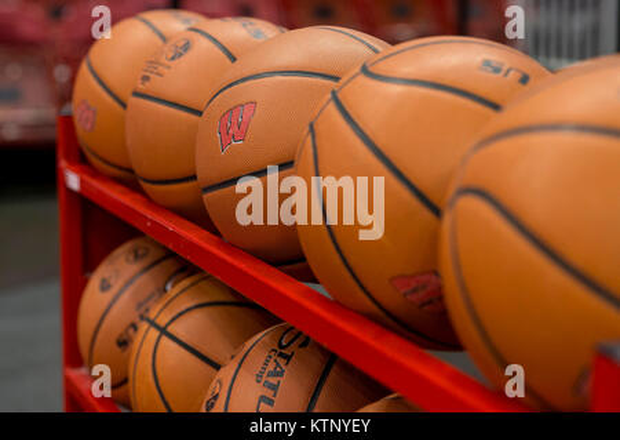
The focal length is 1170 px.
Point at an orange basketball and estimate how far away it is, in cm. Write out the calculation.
Location: (400, 173)
Endpoints: (358, 311), (444, 37)
Size in the image = √((444 - 358)² + (311 - 37)²) = 287 px
Actual size ≈ 24.4 cm
Distance = focal length · actual size / size in the image = 1170 · 24.4 / 287 = 99.5 cm
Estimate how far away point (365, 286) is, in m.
1.02
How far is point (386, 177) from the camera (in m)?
0.98
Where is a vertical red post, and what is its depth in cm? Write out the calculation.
Location: (70, 246)
Endpoints: (68, 116), (73, 408)
Size in the image = √((73 - 68)² + (408 - 116)²) = 292 px
Actual size ≈ 45.8 cm
Distance = focal length · actual size / size in the image = 1170 · 45.8 / 292 = 183.5 cm
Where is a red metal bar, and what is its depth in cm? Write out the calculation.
Location: (285, 300)
Endpoints: (62, 171), (521, 407)
Size in the image = √((521 - 62)² + (407 - 171)²) = 516 px
Actual size ≈ 47.4 cm
Distance = focal length · actual size / size in the image = 1170 · 47.4 / 516 = 107.5 cm
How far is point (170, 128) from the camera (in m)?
1.38
